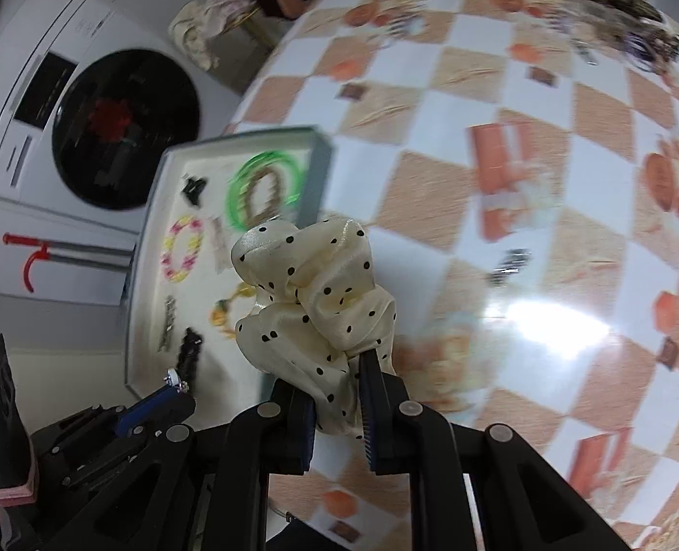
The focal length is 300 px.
<question>the depth at the spot at (259, 277)?</question>
<answer>Looks like 0.102 metres.</answer>
<question>how far apart the tray located at (318, 175) and the cream polka-dot scrunchie located at (316, 296)</question>
<answer>Just about 0.152 metres.</answer>
<question>What distance is there between the spot at (366, 371) and the spot at (259, 277)?</question>
<answer>Estimated: 0.049 metres.</answer>
<question>How much more distant from the viewpoint is the spot at (160, 319) than the tray located at (318, 175)?</question>
<answer>0.082 metres more distance.</answer>
